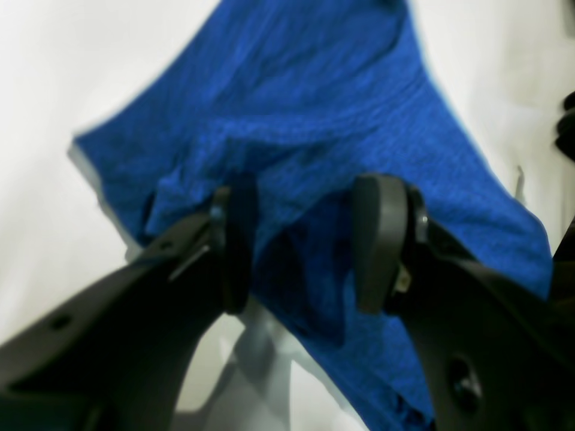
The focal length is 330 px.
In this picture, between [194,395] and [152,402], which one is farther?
[194,395]

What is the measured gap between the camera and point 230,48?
133 mm

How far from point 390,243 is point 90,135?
9.5 cm

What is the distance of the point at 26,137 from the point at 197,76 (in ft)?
0.19

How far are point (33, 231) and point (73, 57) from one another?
54mm

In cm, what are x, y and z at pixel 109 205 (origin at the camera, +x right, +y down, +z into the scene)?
(-5.5, -0.3, 10.7)

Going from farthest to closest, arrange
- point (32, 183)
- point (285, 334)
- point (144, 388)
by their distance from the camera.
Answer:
point (285, 334)
point (32, 183)
point (144, 388)

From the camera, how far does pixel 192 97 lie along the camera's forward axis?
125mm

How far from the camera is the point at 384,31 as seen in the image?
180 millimetres

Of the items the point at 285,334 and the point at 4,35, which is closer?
the point at 4,35

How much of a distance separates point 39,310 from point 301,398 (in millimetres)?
99

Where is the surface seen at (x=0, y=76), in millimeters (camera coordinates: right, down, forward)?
(-78, -38, 96)

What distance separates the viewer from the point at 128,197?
110mm

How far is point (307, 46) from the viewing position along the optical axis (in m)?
0.15

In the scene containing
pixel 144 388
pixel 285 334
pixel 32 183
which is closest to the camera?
pixel 144 388

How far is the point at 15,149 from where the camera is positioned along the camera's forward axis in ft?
0.32

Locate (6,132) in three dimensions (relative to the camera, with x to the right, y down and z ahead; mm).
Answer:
(-76, -23, 95)

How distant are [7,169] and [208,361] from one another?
0.08 meters

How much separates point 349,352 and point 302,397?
2.8cm

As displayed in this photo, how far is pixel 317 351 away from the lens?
13.9 cm

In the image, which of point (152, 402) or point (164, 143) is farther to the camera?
point (164, 143)

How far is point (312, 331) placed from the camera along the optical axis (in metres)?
0.14

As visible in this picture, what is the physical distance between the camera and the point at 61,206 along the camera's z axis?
0.328 feet
